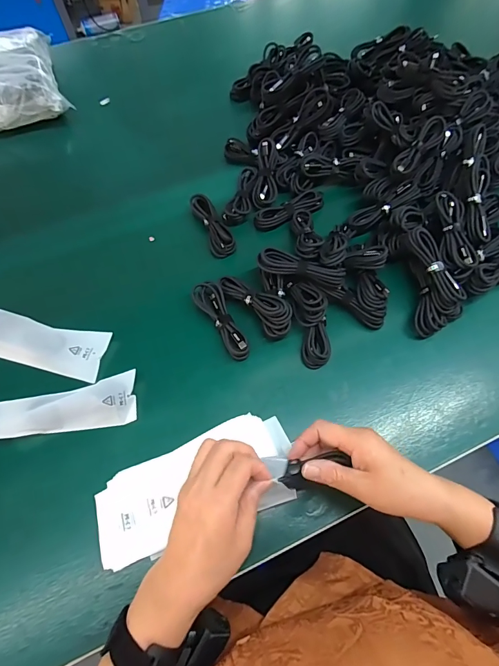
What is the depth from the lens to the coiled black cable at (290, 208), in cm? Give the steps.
Edges: (254, 225), (322, 196)
True size across the view ≈ 11.3 cm
Apparent size = √((322 - 254)² + (225 - 196)²) = 74 px
Focal length ≈ 360 px
Distance = focal length · true size / apparent size = 360 · 11.3 / 74 = 55.0 cm
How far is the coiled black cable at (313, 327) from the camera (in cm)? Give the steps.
Edges: (302, 281), (319, 368)
True size across the view ≈ 11.1 cm
Apparent size = √((319 - 302)² + (368 - 281)²) = 89 px
Distance = focal length · true size / apparent size = 360 · 11.1 / 89 = 44.9 cm
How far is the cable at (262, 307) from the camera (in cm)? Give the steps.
Edges: (224, 276), (284, 337)
True size across the view ≈ 10.8 cm
Apparent size = √((284 - 224)² + (337 - 276)²) = 86 px
Distance = focal length · true size / apparent size = 360 · 10.8 / 86 = 45.2 cm
